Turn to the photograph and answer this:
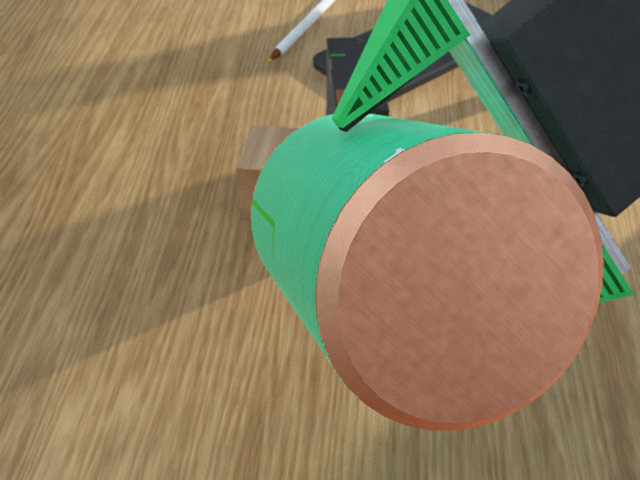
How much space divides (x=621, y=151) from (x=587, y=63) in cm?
2.9

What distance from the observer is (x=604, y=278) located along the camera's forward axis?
0.233 meters

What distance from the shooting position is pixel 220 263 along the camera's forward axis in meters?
0.411

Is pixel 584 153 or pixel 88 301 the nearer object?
pixel 584 153

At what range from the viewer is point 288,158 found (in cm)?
23.9

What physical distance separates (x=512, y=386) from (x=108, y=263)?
11.10 inches

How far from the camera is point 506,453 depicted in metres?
0.329

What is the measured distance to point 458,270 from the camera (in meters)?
0.173

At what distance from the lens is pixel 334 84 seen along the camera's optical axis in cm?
39.1

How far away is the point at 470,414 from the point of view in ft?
0.597

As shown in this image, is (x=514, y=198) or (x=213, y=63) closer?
(x=514, y=198)

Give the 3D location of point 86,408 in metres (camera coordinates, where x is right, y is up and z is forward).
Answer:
(-0.108, -0.078, 0.345)

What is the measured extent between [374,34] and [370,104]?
0.023m

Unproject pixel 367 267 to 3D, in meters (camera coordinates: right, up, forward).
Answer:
(0.011, -0.006, 0.168)

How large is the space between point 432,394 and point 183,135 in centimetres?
35.4

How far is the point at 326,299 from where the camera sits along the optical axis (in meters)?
0.169

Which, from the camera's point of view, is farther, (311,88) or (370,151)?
(311,88)
